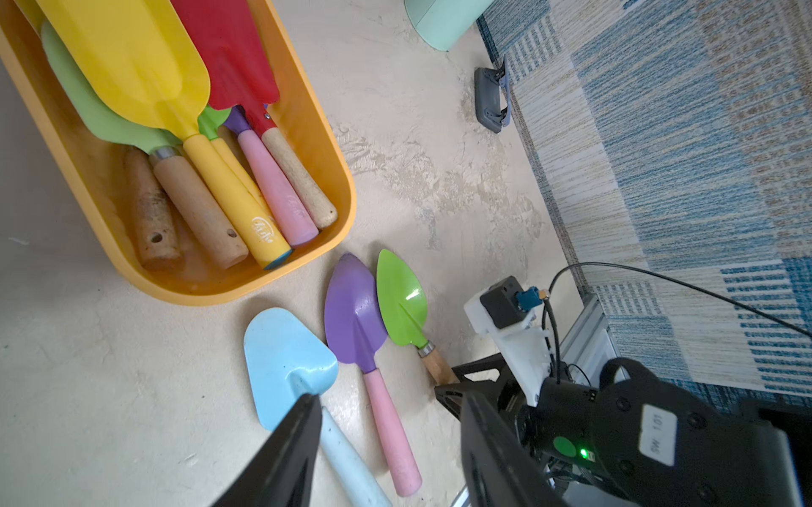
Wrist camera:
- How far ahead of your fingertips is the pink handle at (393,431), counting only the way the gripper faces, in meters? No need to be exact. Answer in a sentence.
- The axial distance from the jaws to the pink handle at (393,431) is 0.10 m.
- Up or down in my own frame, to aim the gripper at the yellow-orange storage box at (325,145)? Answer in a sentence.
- In the tool frame, pointing straight at the yellow-orange storage box at (325,145) requires the gripper to move up.
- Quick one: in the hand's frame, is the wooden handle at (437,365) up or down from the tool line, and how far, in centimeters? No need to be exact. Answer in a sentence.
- The TCP, moving up or down in the gripper's frame to center on the wooden handle at (437,365), needs to go 16 cm down.
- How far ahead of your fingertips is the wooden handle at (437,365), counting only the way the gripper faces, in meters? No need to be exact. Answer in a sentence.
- The axial distance from the jaws to the wooden handle at (437,365) is 0.16 m.
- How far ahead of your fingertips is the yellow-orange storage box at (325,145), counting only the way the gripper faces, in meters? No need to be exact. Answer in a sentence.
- The axial distance from the jaws to the yellow-orange storage box at (325,145) is 0.19 m.
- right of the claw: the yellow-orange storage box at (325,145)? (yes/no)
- no
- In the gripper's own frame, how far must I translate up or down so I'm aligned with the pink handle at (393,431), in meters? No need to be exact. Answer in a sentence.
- The up/down move of the end effector in its own frame that lines it up with the pink handle at (393,431) is 0.18 m down.
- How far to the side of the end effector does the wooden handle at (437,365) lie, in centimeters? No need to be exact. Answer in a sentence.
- The lateral shift required before the jaws line up with the wooden handle at (437,365) is 5 cm right.
